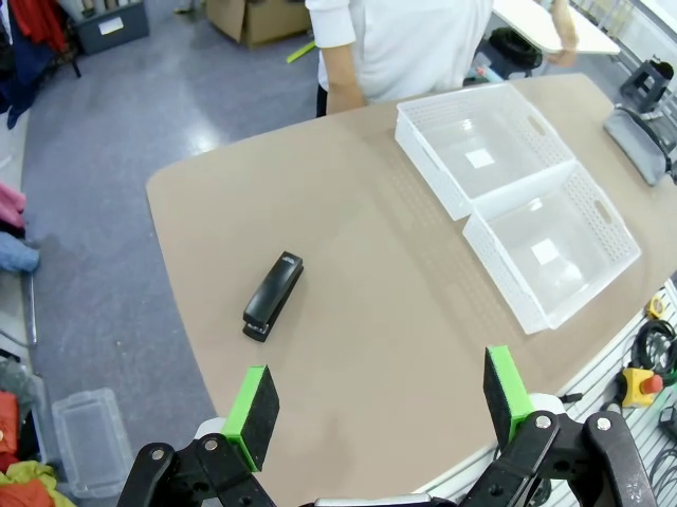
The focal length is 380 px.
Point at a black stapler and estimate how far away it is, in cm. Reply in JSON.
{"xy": [261, 312], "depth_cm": 44.5}
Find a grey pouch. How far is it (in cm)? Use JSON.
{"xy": [630, 131], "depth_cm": 73.5}
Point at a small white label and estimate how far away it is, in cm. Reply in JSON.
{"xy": [111, 25], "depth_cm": 194.5}
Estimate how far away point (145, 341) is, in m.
1.33
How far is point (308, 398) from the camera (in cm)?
46.3
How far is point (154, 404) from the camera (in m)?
1.23
